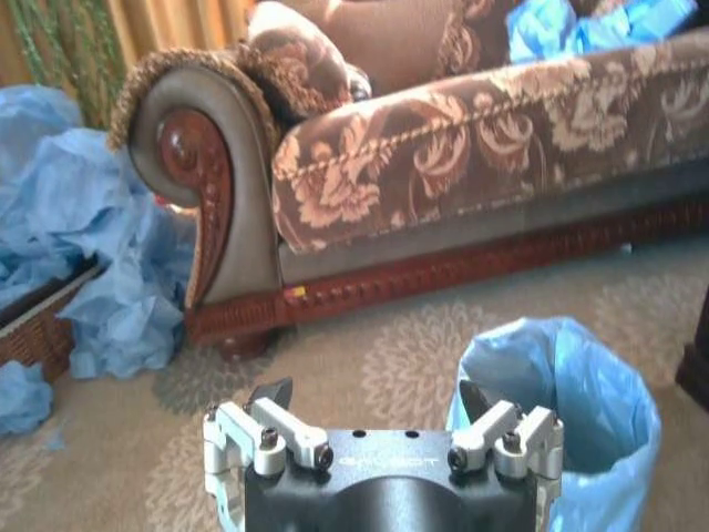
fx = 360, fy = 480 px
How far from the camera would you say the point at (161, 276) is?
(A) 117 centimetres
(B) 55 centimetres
A
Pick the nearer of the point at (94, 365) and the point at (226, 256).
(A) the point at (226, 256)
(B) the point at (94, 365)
A
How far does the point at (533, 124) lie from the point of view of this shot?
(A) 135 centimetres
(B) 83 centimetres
B
